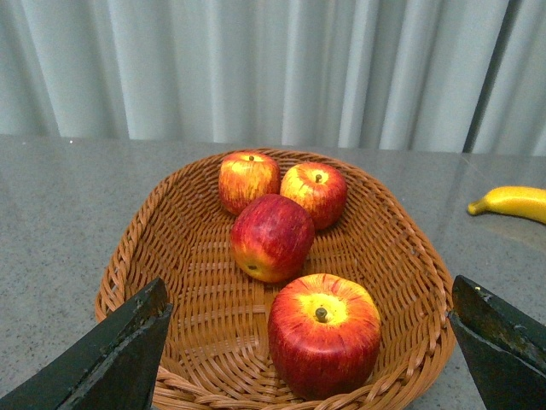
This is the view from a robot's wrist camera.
<question>how do i move the hand so it points straight at the brown wicker basket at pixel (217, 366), left/right and up/down
(Unit: centimeters) Round it.</question>
<answer>5 left, then 14 down</answer>
<question>What's the approach distance from the fingertips to the brown wicker basket in centimeters? Round it.</question>
<answer>7</answer>
<question>gripper pushed 50 cm where it points... still short of the banana?</question>
<answer>Nope</answer>
<question>lateral offset of the banana from the end effector's fingertips. (Unit: centimeters) Round it.</question>
<answer>30 right</answer>
